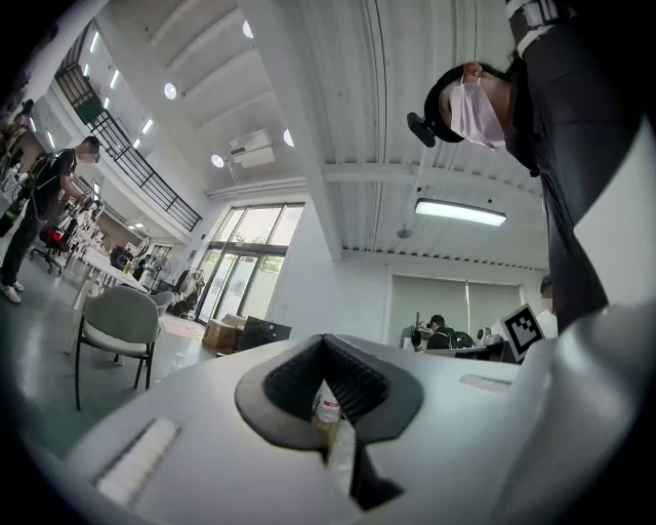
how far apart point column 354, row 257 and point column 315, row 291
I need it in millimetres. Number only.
1089
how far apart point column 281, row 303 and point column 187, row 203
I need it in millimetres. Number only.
4757
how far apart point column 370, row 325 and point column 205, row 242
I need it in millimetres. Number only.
5462
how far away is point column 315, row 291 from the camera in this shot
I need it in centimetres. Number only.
307.6
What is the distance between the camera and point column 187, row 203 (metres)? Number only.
3.981
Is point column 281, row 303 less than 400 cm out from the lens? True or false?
True.
